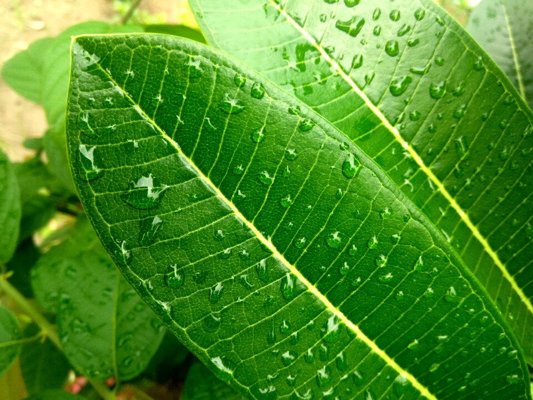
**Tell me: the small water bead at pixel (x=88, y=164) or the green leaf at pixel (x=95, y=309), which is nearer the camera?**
The small water bead is closest.

